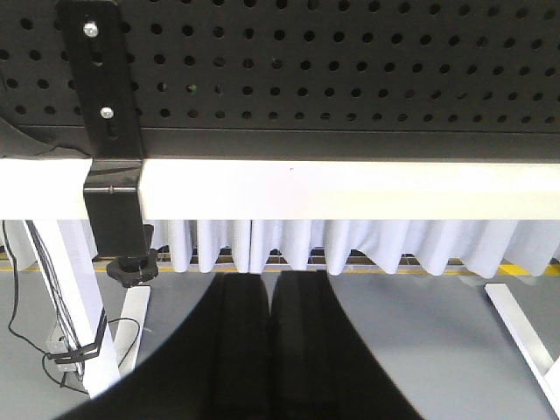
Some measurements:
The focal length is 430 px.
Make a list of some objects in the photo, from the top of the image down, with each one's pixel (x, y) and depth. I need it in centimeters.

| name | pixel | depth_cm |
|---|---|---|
| black metal bracket | [94, 39] | 21.9 |
| black perforated metal panel | [446, 66] | 25.2 |
| white curtain | [481, 246] | 130.1 |

